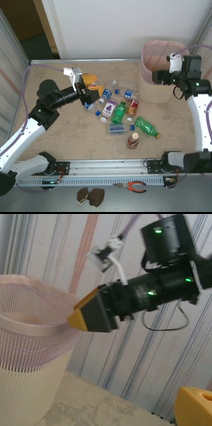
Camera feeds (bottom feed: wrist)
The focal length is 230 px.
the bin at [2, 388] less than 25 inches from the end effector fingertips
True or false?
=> True
